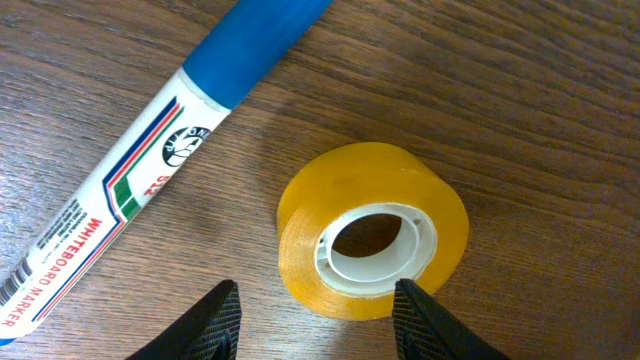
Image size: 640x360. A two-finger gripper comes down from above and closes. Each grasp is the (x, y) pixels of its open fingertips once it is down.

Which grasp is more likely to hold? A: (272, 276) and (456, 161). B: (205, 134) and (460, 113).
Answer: A

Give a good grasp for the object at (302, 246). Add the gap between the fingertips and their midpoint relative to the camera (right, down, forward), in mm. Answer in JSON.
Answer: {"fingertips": [[254, 273], [477, 173]], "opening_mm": 79, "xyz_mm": [14, 14, 106]}

